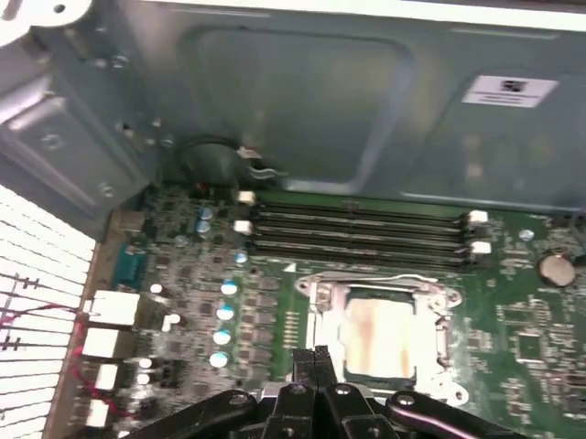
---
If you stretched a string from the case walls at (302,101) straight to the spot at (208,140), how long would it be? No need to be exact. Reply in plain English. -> Measured in 3D, the distance from the case walls at (302,101) to the spot at (208,140) is 58 millimetres.
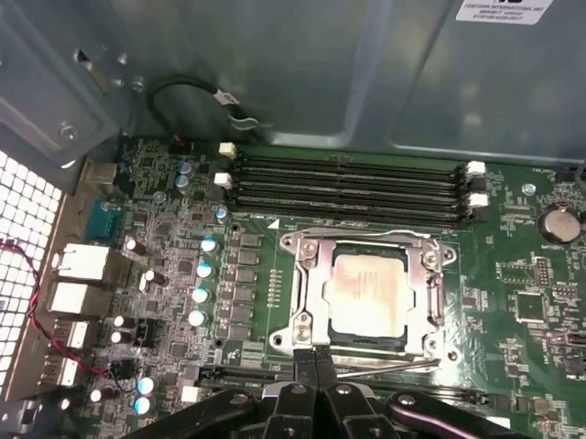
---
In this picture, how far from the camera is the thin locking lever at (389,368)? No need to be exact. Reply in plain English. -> The thin locking lever at (389,368) appears at a camera distance of 191 millimetres.
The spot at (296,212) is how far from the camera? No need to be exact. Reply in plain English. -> The spot at (296,212) lies at roughly 218 millimetres from the camera.
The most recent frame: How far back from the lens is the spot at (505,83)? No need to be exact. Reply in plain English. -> The camera depth at the spot at (505,83) is 166 millimetres.
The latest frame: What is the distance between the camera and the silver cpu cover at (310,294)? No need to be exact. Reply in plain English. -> In camera coordinates, the silver cpu cover at (310,294) has a depth of 199 millimetres.
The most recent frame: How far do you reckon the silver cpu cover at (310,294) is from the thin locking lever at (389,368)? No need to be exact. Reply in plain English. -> distance from the silver cpu cover at (310,294) to the thin locking lever at (389,368) is roughly 56 millimetres
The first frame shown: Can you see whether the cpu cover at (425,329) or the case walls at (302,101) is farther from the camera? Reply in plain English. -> Ranking the cpu cover at (425,329) and the case walls at (302,101) by depth, the farther comes out as the cpu cover.
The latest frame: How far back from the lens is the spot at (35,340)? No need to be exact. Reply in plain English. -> The spot at (35,340) is at a depth of 171 millimetres.
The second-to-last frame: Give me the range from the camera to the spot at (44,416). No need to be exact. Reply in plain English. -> The spot at (44,416) is at a depth of 168 millimetres.
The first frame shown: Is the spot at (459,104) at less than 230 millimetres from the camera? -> Yes.
